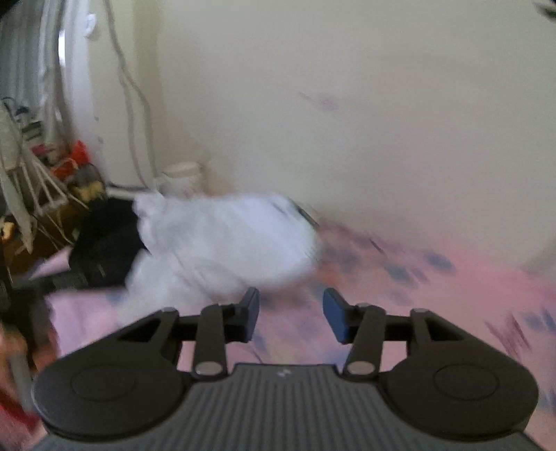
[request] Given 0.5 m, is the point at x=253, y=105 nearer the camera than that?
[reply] yes
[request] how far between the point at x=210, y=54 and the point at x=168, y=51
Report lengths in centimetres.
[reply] 15.7 cm
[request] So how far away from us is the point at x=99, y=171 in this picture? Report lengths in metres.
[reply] 0.606 m
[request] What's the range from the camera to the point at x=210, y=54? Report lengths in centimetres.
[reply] 40.8 cm
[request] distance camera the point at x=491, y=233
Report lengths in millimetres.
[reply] 291 mm
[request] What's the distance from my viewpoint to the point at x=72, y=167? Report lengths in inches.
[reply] 22.5 in
